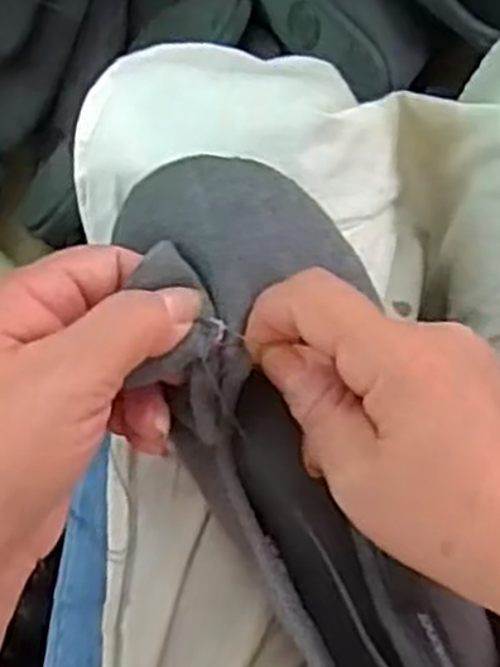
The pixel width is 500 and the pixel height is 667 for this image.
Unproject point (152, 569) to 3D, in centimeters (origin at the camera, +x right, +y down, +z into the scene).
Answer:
(-3.9, 9.4, 37.9)

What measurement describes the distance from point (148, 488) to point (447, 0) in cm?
42.8

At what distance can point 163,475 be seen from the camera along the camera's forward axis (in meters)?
0.38

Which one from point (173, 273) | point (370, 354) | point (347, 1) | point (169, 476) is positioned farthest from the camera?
point (347, 1)

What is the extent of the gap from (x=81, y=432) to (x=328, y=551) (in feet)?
0.38

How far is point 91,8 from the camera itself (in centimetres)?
78.9

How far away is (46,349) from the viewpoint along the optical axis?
0.29 metres

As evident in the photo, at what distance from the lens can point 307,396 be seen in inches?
12.64

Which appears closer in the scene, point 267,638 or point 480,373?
point 480,373

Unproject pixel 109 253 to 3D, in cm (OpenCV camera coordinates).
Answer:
(-4.8, -2.8, 32.7)

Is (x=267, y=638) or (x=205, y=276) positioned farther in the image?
(x=267, y=638)

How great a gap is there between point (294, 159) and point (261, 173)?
0.102 ft

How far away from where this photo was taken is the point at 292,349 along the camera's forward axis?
32.6 centimetres

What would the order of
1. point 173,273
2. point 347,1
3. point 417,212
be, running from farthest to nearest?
point 347,1 → point 417,212 → point 173,273

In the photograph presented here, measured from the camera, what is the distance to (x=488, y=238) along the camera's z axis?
39.2 cm

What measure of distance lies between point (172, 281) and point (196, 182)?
1.46 inches

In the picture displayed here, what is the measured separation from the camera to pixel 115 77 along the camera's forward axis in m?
0.40

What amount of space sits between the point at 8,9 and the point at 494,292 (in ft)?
1.71

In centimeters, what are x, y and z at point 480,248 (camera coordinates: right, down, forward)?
(10.0, -3.7, 39.8)

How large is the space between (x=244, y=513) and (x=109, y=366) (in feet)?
0.28

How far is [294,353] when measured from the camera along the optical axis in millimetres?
325

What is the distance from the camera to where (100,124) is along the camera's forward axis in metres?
0.38
